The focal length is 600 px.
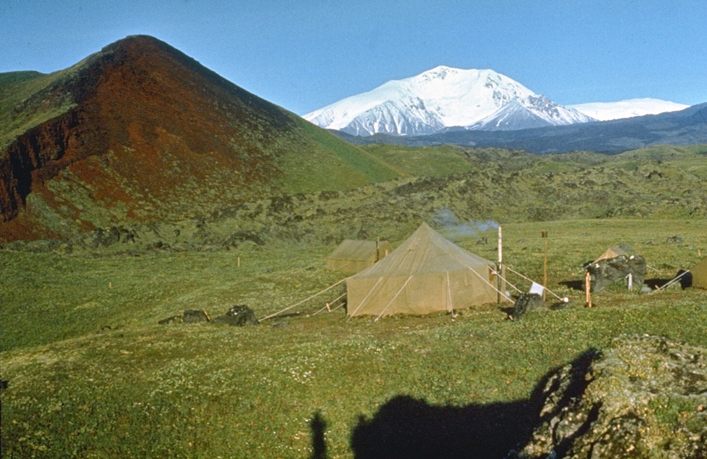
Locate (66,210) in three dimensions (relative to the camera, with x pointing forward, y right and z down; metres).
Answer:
(72.62, -34.54, -2.33)

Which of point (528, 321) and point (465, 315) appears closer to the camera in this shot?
point (528, 321)

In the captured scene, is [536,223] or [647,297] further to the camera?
[536,223]

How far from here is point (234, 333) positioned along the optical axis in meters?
26.7

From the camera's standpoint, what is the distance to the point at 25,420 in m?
17.7

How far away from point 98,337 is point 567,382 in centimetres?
2049

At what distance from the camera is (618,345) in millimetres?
16047

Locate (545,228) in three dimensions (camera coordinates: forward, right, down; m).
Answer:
(69.94, 22.21, -0.08)

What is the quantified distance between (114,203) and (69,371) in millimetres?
60807

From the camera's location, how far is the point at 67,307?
37.4 meters

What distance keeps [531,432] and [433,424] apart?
3.86m

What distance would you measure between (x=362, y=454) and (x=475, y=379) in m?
5.01

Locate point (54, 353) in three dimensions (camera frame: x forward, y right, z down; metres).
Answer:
(24.34, -12.08, 4.99)

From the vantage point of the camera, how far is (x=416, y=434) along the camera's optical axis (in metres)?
17.4

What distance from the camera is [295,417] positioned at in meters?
18.5

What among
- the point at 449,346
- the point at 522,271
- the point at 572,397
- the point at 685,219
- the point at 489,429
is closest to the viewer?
the point at 572,397

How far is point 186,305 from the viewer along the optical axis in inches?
1425

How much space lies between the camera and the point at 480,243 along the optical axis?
5666 cm

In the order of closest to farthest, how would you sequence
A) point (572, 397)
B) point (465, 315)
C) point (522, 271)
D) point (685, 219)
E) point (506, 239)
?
point (572, 397)
point (465, 315)
point (522, 271)
point (506, 239)
point (685, 219)

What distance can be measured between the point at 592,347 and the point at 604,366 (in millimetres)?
5951

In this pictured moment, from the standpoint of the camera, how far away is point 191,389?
19.9m

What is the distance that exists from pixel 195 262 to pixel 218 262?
2.05 m

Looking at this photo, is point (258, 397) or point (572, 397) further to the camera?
point (258, 397)
